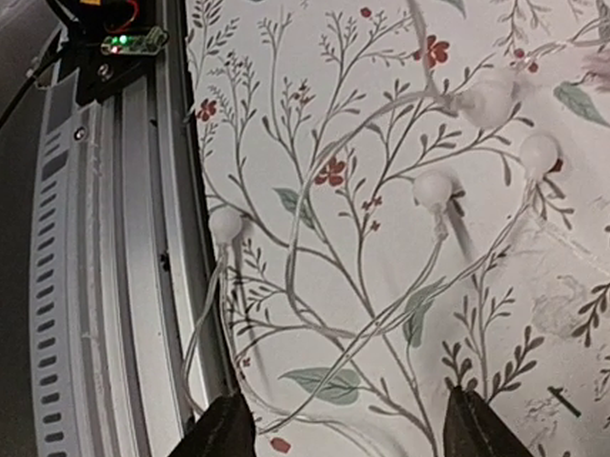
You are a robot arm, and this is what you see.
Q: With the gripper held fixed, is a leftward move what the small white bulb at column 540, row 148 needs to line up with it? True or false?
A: True.
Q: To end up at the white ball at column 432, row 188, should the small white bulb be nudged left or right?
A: Left.
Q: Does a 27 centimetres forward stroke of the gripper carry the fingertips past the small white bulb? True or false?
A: True.
